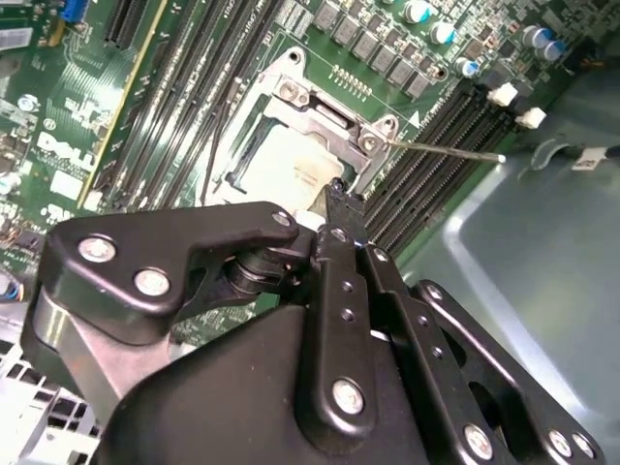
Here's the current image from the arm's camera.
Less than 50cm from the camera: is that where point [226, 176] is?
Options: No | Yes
Yes

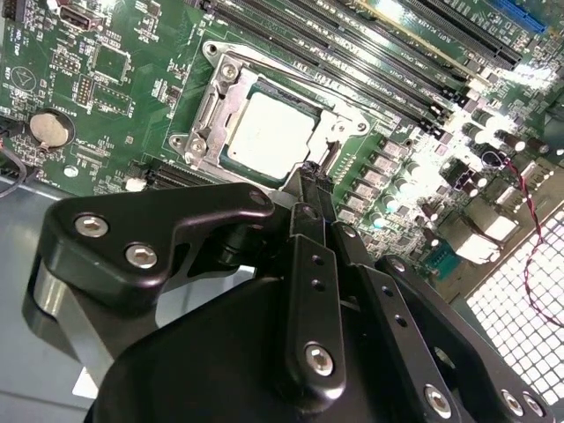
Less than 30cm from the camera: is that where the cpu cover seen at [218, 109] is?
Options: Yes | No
Yes

